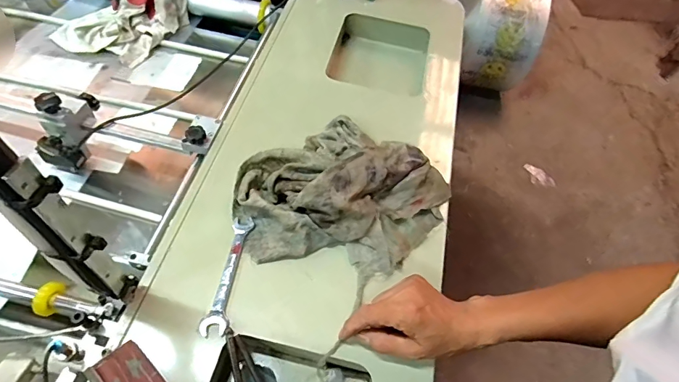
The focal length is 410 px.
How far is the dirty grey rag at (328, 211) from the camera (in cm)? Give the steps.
Edge pixels: (245, 161), (419, 245)
True size across the view ≈ 24.2 cm
Size in the image = √((419 - 245)² + (245 - 161)²) = 193 px
Depth = focal length · true size / size in the image = 410 · 24.2 / 193 = 51.4 cm
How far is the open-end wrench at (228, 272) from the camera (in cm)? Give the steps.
Edge pixels: (247, 218), (208, 335)
True size across the view ≈ 14.1 cm
Size in the image = √((247 - 208)² + (335 - 218)²) = 123 px
Depth = focal length · true size / size in the image = 410 · 14.1 / 123 = 47.0 cm
